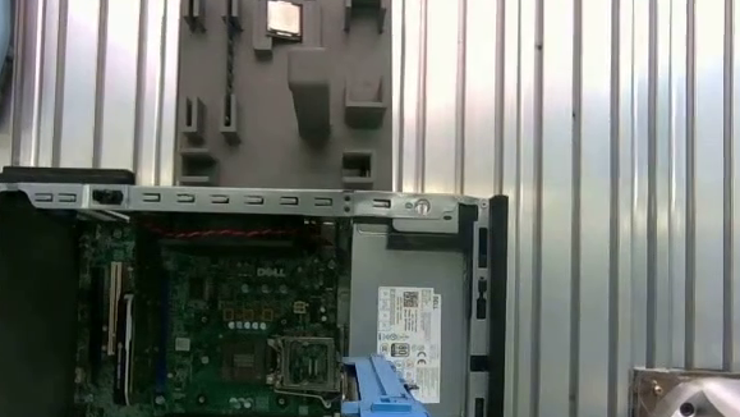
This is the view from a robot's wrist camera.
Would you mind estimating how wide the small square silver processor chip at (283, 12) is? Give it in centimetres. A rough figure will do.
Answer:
3 centimetres
